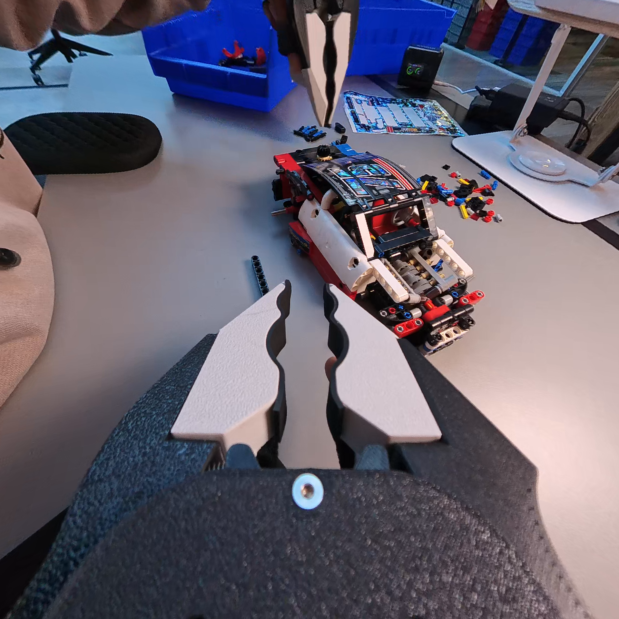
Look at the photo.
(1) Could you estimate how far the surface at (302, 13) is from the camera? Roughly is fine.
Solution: Roughly 26cm.
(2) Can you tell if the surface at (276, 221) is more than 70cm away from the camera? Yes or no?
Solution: No.
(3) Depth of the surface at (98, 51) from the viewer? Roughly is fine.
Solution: Roughly 213cm.
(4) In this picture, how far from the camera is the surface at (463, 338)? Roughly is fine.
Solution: Roughly 21cm.
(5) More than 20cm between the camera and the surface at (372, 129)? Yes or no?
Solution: Yes.
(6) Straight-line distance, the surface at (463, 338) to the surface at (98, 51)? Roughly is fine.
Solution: Roughly 342cm.
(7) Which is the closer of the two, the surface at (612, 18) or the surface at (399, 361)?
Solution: The surface at (399, 361).
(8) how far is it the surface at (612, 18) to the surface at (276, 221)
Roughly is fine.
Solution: Roughly 38cm.
